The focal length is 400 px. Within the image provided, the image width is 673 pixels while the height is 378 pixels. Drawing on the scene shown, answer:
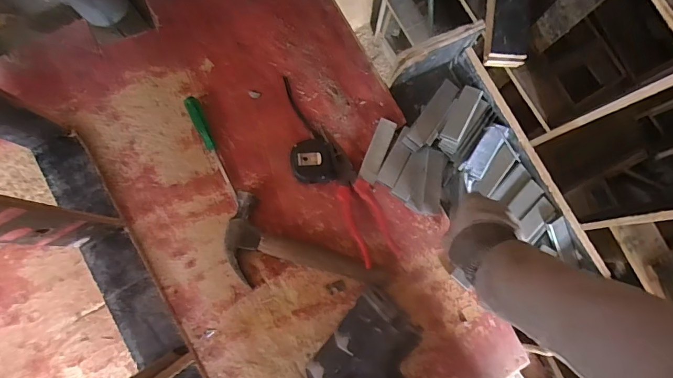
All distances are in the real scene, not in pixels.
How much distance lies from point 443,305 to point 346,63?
1.316 ft

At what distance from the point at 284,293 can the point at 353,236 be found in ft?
0.429

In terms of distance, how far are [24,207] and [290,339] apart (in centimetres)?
35.8

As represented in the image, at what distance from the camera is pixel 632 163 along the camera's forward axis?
4.013ft

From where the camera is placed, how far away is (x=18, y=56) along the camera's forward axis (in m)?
0.616

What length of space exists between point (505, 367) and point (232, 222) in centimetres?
45.1

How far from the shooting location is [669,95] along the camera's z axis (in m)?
1.194

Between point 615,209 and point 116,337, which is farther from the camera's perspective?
point 615,209

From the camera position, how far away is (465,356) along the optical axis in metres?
0.584

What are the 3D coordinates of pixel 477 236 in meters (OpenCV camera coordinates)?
(0.162, 0.055, 0.463)

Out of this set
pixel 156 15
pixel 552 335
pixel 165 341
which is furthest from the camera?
pixel 156 15

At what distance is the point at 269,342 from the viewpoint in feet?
1.881

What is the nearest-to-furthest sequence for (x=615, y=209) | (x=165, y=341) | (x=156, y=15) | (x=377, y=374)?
(x=377, y=374)
(x=165, y=341)
(x=156, y=15)
(x=615, y=209)

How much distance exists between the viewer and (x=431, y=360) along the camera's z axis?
1.906ft

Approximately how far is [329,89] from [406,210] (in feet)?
0.736

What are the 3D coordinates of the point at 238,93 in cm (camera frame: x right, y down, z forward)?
(-15.1, -14.6, 61.9)

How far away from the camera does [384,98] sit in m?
0.634

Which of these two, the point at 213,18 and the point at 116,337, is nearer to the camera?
the point at 116,337

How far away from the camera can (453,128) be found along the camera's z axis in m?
0.609

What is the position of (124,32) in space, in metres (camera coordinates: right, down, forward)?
(-0.350, -0.258, 0.663)

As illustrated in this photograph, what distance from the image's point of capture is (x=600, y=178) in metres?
1.235

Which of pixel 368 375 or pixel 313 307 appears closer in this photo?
pixel 368 375

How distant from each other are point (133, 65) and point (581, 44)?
126.4 cm
